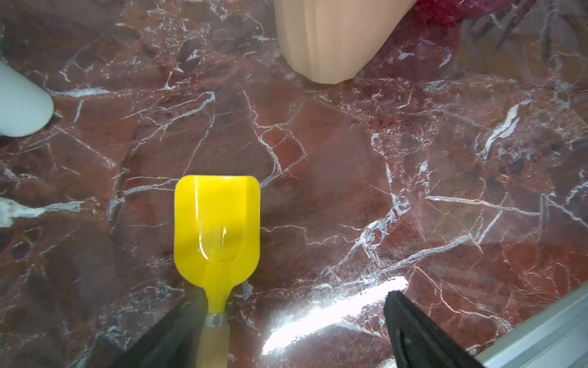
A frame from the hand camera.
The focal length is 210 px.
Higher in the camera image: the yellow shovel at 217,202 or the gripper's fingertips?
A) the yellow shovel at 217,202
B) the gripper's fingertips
A)
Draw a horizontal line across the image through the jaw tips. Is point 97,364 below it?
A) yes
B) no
A)
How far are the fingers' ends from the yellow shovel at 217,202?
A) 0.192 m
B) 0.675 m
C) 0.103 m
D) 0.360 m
C)
